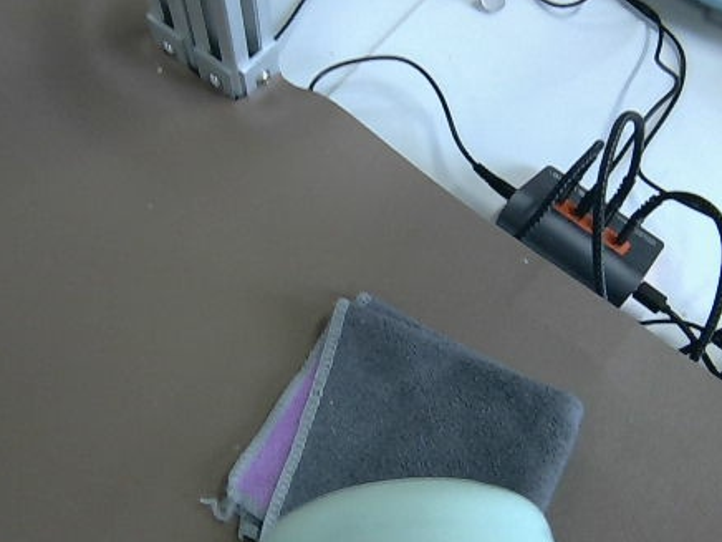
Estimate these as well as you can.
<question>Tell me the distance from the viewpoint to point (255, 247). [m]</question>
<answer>Its depth is about 0.384 m.</answer>
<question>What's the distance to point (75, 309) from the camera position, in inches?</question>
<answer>Looks like 14.5 in.</answer>
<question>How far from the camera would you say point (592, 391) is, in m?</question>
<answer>Close to 0.359 m.</answer>
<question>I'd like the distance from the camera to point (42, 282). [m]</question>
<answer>That's 0.374 m.</answer>
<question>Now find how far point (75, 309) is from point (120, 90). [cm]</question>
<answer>Somewhere around 12.7 cm.</answer>
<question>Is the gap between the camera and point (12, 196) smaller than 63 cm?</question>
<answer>yes</answer>
